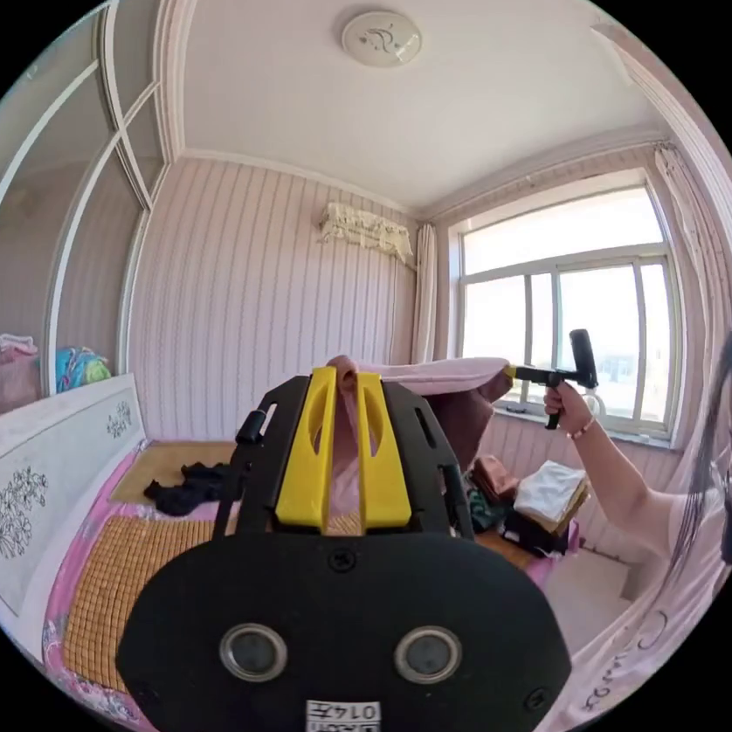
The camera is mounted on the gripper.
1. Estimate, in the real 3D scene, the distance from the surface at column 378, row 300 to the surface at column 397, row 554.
roughly 2.41 metres
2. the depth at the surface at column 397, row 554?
Depth: 0.05 metres.
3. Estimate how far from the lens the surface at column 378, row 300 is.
That's 2.35 metres.
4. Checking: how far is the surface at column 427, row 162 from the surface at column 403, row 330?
Looks like 1.66 metres.
